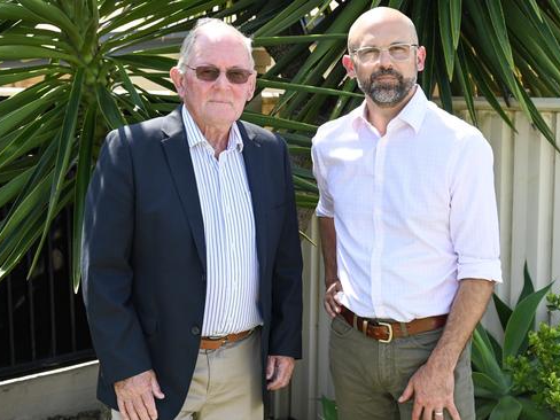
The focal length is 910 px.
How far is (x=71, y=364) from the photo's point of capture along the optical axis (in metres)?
5.11

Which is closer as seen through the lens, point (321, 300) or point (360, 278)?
point (360, 278)

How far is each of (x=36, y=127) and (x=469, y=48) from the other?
1975 millimetres

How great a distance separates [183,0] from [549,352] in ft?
6.49

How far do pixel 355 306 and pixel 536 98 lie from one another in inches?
69.0

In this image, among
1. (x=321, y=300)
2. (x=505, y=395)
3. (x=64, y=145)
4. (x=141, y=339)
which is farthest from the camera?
(x=321, y=300)

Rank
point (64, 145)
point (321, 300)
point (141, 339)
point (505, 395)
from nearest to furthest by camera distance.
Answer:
point (141, 339) < point (64, 145) < point (505, 395) < point (321, 300)

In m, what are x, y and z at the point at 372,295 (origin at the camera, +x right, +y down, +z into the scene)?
(0.26, 0.24, 2.58)

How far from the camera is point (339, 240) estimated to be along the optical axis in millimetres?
2745

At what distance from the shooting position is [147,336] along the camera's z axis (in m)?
2.48

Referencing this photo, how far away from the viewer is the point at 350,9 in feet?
12.6

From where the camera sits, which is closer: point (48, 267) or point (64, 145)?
point (64, 145)

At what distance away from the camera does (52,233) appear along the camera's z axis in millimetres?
4942

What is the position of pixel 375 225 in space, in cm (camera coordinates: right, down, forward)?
(27, 4, 257)

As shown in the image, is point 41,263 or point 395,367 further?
point 41,263

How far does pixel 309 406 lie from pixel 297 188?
5.42 ft

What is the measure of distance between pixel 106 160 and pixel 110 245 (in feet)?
0.76

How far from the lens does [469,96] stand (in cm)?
377

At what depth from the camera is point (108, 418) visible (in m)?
3.28

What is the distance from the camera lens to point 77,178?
9.89ft

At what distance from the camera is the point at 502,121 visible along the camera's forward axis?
3.93m

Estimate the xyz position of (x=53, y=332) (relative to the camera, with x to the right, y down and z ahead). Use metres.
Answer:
(-1.26, 0.68, 5.04)

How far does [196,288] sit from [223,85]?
0.55 metres
